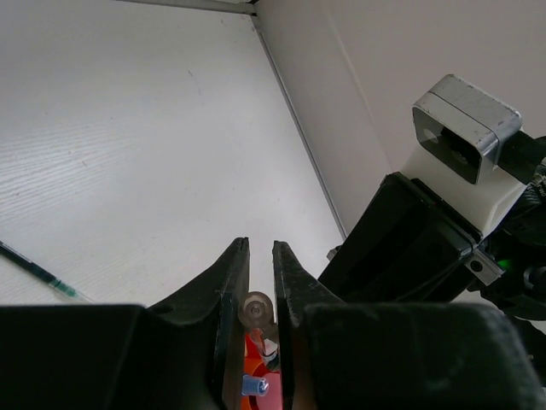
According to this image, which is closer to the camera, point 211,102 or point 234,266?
point 234,266

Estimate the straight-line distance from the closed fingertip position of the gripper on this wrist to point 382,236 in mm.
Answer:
74

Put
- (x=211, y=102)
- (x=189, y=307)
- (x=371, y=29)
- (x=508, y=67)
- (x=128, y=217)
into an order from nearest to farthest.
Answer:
(x=189, y=307) → (x=128, y=217) → (x=211, y=102) → (x=508, y=67) → (x=371, y=29)

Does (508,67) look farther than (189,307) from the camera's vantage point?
Yes

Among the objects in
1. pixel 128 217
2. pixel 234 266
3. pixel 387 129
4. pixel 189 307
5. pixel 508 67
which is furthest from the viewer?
pixel 387 129

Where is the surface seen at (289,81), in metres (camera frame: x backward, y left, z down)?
(-0.845, -0.036, -0.325)

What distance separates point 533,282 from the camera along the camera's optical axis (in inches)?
9.57

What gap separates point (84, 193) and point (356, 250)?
0.338 metres

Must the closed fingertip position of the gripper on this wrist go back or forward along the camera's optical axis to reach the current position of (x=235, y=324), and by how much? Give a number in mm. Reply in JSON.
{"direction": "back", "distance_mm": 57}

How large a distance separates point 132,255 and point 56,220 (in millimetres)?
94

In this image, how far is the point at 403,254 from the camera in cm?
17.7

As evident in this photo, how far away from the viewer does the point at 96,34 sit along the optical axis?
1.461 feet

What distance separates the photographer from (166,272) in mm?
451

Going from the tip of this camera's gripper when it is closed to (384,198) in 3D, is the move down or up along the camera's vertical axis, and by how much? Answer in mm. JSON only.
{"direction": "up", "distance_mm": 22}

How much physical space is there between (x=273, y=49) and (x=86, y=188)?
609mm

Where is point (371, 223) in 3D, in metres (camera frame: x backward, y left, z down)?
(-0.189, -0.054, 0.008)

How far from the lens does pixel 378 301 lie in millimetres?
182

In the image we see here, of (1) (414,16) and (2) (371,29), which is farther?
(2) (371,29)

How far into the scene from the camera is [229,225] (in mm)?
559

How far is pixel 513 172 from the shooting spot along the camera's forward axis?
156 millimetres

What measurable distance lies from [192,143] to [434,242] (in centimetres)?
44.3

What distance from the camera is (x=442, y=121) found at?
0.151 metres

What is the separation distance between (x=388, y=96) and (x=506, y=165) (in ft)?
2.169

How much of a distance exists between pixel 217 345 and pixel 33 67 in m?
0.447

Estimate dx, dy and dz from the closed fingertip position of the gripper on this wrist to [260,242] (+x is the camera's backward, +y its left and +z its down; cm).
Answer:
(-46.2, 2.1, 4.3)

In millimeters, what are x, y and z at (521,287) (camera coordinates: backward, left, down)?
(-242, -180, 57)

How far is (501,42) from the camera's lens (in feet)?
2.037
